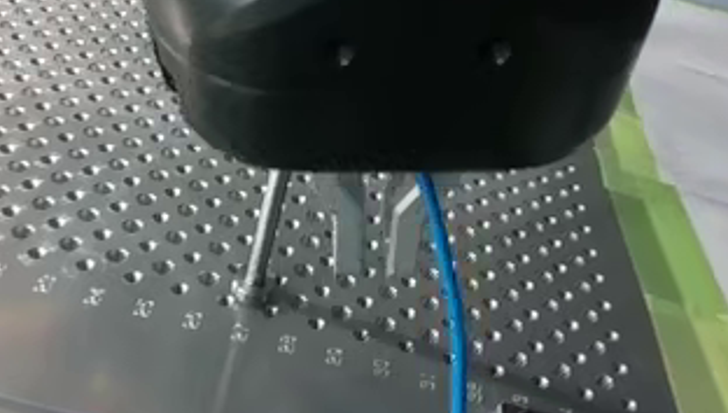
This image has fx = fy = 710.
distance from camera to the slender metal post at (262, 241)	28.2 cm.
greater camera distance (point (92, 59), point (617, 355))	Point (92, 59).
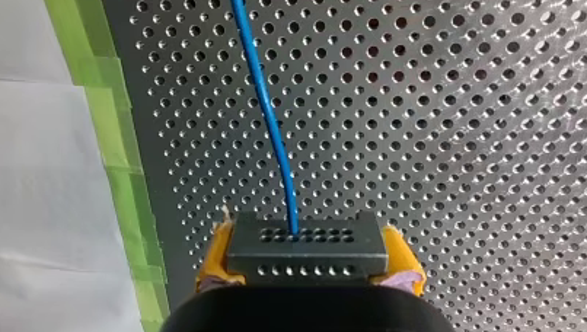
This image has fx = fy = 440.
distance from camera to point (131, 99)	39.6 cm.
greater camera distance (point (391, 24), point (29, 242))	Point (29, 242).
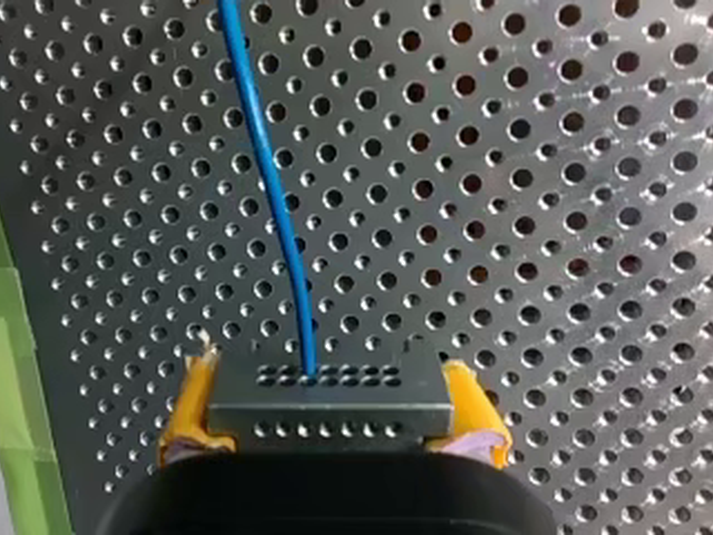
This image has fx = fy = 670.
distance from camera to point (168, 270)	32.5 cm.
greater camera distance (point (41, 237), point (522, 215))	Point (41, 237).
